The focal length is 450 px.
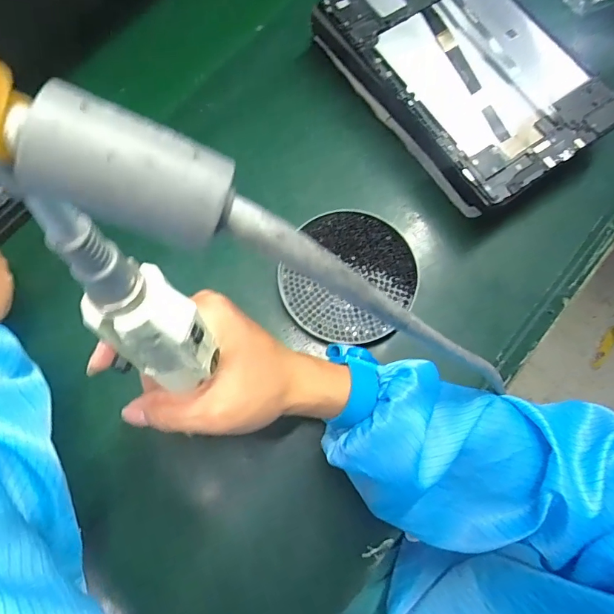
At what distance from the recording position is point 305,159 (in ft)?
1.386

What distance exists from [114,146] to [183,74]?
42.8cm

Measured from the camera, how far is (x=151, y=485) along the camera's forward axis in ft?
1.128

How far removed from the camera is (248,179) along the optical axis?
430 mm

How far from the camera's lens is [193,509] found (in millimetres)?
344

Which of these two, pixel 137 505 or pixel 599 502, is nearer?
pixel 599 502

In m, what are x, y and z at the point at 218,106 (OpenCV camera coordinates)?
(-0.086, -0.194, 0.432)

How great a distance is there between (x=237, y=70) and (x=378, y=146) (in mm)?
162

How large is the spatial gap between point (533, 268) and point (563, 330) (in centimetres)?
70.6

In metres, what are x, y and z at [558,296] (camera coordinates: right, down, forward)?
(0.212, -0.009, 0.374)

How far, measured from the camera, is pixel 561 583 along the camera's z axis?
0.951 ft

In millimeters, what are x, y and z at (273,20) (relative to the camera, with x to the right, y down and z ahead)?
(-34, -292, 454)

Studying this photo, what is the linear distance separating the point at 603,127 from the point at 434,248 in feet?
0.512

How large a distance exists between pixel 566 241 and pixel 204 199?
383mm

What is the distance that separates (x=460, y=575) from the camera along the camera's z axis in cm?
36.4

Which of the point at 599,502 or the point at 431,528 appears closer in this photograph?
the point at 599,502

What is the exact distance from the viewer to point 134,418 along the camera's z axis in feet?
0.790

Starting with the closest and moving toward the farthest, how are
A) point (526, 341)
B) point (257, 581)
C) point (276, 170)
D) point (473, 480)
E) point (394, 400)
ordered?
1. point (394, 400)
2. point (473, 480)
3. point (257, 581)
4. point (526, 341)
5. point (276, 170)

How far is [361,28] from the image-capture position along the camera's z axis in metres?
0.382

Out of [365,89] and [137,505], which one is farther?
[365,89]

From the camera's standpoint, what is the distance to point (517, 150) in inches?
13.85

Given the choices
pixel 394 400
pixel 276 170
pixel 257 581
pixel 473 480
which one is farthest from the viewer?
pixel 276 170

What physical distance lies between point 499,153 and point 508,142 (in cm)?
1.6
